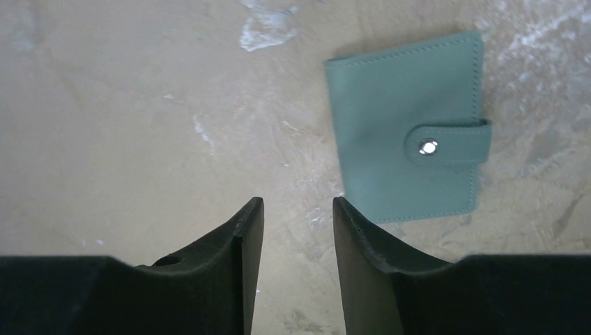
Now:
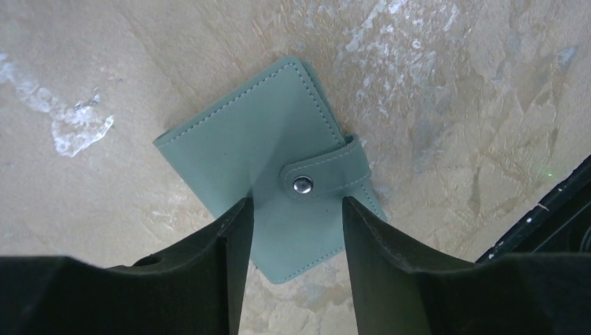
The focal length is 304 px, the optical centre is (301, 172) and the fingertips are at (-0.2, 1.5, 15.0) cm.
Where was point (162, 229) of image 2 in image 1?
[283, 139]
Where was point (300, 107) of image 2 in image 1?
[459, 80]
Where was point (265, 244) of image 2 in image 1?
[366, 186]
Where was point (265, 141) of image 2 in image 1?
[412, 95]
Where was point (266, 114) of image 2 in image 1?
[425, 73]
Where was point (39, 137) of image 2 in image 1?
[232, 26]
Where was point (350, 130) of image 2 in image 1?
[484, 114]
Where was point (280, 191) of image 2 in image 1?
[402, 147]
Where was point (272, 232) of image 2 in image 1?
[377, 177]
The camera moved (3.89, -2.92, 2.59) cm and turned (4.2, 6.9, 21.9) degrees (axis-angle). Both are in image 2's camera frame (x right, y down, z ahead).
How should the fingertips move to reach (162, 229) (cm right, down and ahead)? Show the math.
Same point in image 1: (283, 139)
Lens distortion: small
With the camera's turn undone = (283, 139) rotated by (-4.2, -6.9, -21.9) degrees = (240, 177)
Parallax in x = 240 − 162 = 78 px
Pixels from centre = 240 − 301 = -61 px
Depth = (focal length × move right − pixels from centre × move ahead) ÷ parallax = (304 × 3.89 − (-61) × 2.59) ÷ 78 = (1182.56 − (-157.99)) ÷ 78 = 1340.55 ÷ 78 = 17.2 cm
Right of the camera = (x − centre x) × depth ÷ focal length = (162 − 301) × 17.2 ÷ 304 = -7.9 cm
Down from the camera = (y − centre y) × depth ÷ focal length = (229 − 172) × 17.2 ÷ 304 = 3.2 cm
Offset = (right, down, depth) − fingertips = (-7.9, 3.2, 17.2) − (-0.2, 1.5, 15.0) = (-7.7, 1.7, 2.2) cm
Between the fingers? no
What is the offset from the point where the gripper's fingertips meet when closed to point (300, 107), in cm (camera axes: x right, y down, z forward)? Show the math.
Same point in image 1: (459, 80)
Lens distortion: small
With the camera's turn undone = (459, 80) rotated by (-4.2, -6.9, -21.9) degrees = (375, 65)
Parallax in x = 375 − 300 = 75 px
Pixels from centre = 375 − 301 = 74 px
Depth = (focal length × move right − pixels from centre × move ahead) ÷ parallax = (304 × 3.89 − 74 × 2.59) ÷ 75 = (1182.56 − 191.66) ÷ 75 = 990.9 ÷ 75 = 13.2 cm
Right of the camera = (x − centre x) × depth ÷ focal length = (300 − 301) × 13.2 ÷ 304 = 0.0 cm
Down from the camera = (y − centre y) × depth ÷ focal length = (107 − 172) × 13.2 ÷ 304 = -2.8 cm
Offset = (right, down, depth) − fingertips = (0.0, -2.8, 13.2) − (-0.2, 1.5, 15.0) = (0.2, -4.3, -1.8) cm
Between the fingers? no
